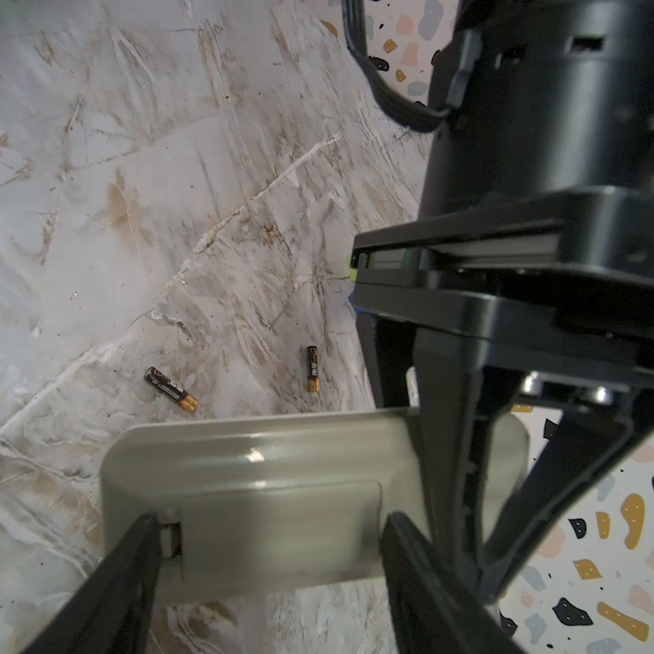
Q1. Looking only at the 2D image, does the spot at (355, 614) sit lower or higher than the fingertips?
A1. lower

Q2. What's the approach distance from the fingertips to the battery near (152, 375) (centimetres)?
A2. around 15.7 centimetres

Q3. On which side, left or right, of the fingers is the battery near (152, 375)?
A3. left

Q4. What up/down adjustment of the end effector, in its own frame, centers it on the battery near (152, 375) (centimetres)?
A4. down: 6.1 centimetres

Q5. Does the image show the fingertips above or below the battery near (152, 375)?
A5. below

